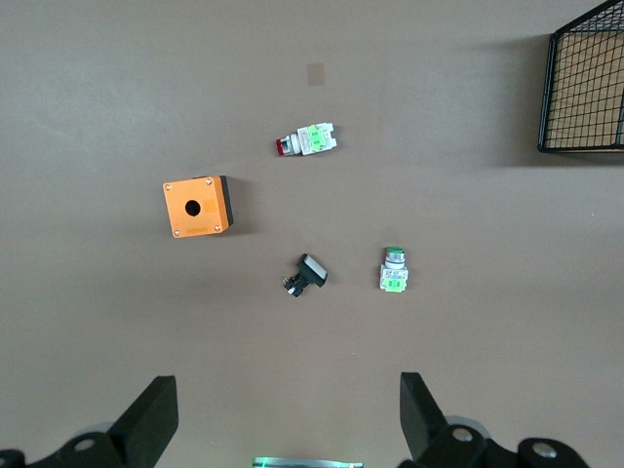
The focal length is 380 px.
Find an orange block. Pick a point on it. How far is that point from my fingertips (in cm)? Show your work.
Where the fingertips would meet: pixel (291, 381), depth ≈ 16.4 cm
Orange block: pixel (198, 202), depth ≈ 51.2 cm
Forward = object depth - fingertip depth = 51.2 - 16.4 = 34.8 cm
Right of the fingertips ≈ -14.8 cm
Down from the fingertips ≈ -11.1 cm
Total distance = √(forward² + right² + down²) = √(34.8² + (-14.8)² + (-11.1)²) = 39.4 cm
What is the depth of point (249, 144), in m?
0.56
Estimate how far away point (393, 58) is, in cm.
52.2
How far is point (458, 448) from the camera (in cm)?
9.8
